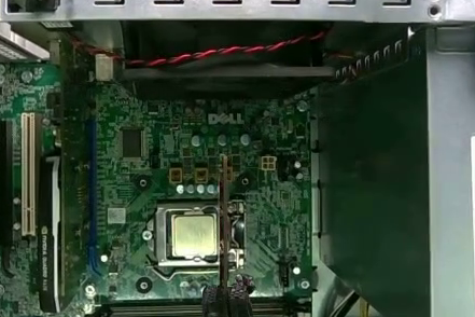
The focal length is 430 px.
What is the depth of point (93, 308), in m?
0.31
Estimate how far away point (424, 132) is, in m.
0.18
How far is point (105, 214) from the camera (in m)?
0.31
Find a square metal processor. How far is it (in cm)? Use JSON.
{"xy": [194, 230], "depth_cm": 30.9}
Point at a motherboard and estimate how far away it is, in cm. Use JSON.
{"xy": [100, 178], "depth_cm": 31.3}
